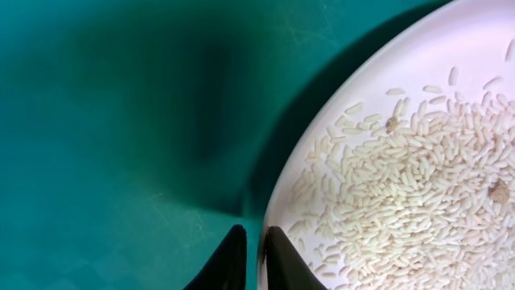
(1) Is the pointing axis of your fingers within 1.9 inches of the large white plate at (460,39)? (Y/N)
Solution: N
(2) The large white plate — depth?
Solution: roughly 3.5 inches
